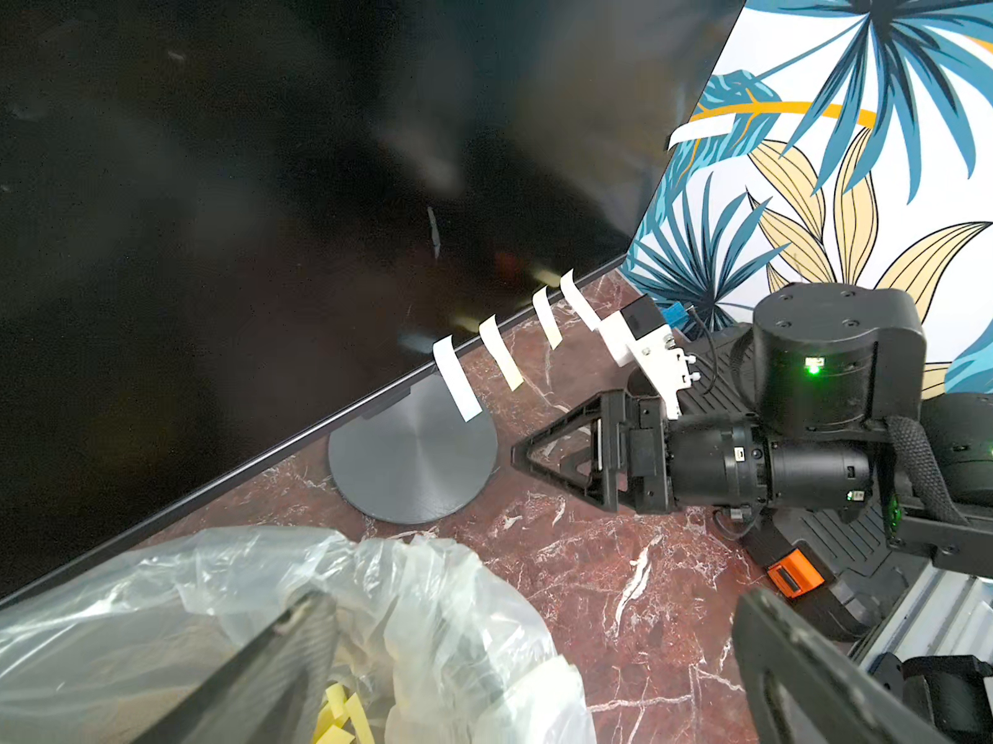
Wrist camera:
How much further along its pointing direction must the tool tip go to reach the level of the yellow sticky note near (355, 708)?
The yellow sticky note near (355, 708) is 10.4cm ahead.
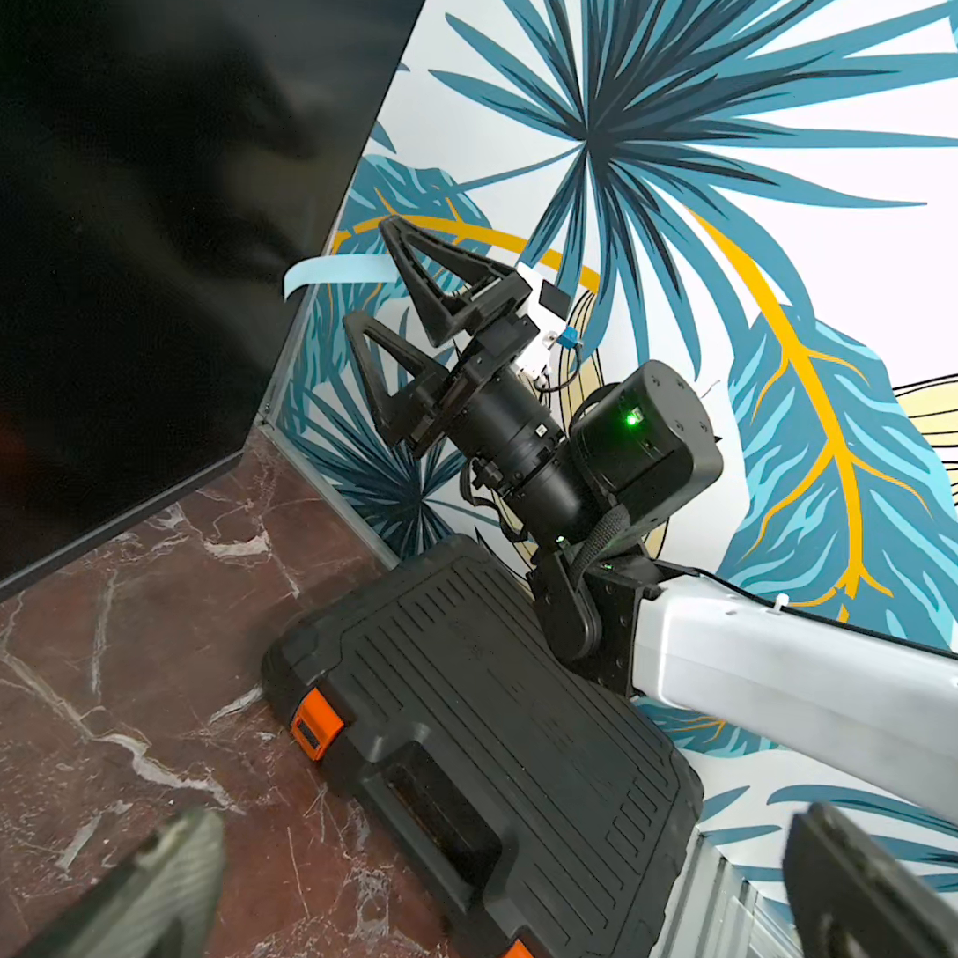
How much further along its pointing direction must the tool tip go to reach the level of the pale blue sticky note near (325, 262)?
The pale blue sticky note near (325, 262) is 30.9cm ahead.
